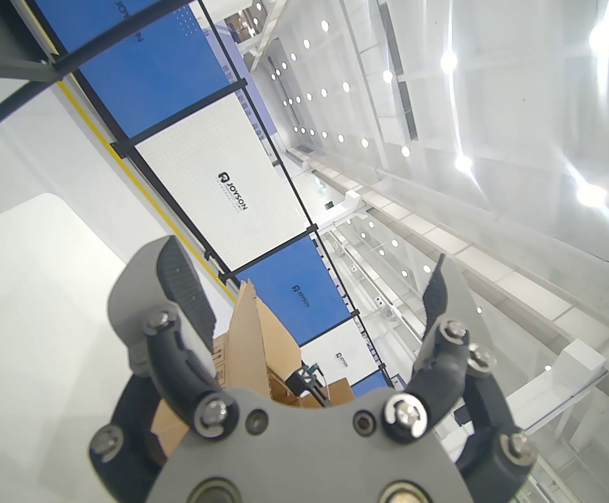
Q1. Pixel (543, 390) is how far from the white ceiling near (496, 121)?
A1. 6710 mm

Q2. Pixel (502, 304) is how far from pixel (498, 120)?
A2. 5248 mm

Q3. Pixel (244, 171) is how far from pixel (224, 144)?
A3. 292 mm

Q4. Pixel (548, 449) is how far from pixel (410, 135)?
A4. 10862 mm

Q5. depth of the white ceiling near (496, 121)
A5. 5516 mm

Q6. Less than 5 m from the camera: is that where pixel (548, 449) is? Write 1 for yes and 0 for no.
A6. 0

